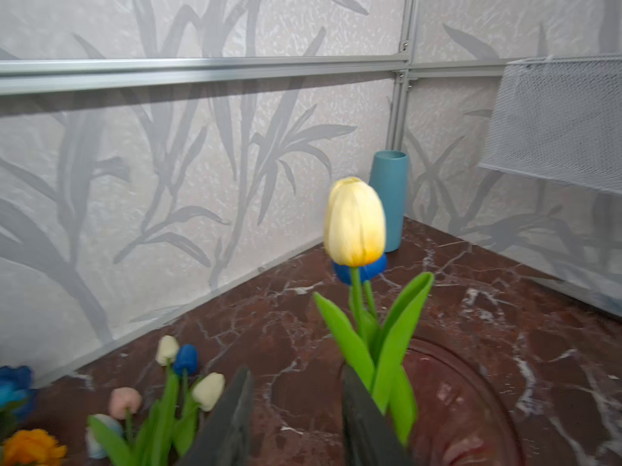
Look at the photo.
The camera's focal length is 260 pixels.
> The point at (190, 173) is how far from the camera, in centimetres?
about 46.2 centimetres
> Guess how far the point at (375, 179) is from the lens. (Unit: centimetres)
about 58.6 centimetres
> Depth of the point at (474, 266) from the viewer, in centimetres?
about 61.2 centimetres
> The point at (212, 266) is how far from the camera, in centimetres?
about 56.0 centimetres
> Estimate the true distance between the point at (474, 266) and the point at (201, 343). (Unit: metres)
about 0.592 metres
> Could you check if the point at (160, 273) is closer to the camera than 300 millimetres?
nope
